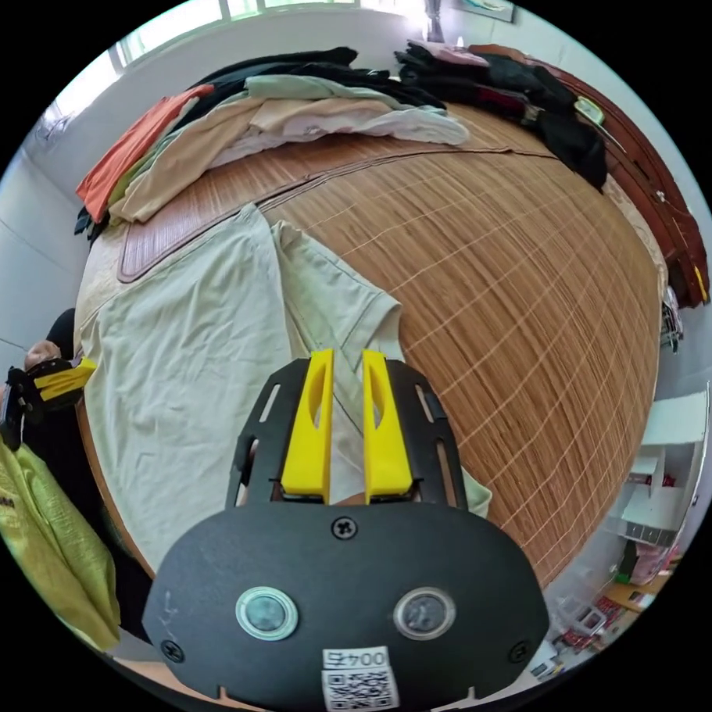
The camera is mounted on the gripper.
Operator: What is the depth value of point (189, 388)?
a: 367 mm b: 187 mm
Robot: b
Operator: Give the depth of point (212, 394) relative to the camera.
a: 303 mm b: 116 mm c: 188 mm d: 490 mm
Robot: c
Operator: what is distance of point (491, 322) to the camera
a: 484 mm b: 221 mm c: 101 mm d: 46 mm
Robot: b
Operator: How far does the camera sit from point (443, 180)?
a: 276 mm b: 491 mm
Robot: a
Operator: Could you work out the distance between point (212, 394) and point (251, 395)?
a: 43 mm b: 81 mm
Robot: a
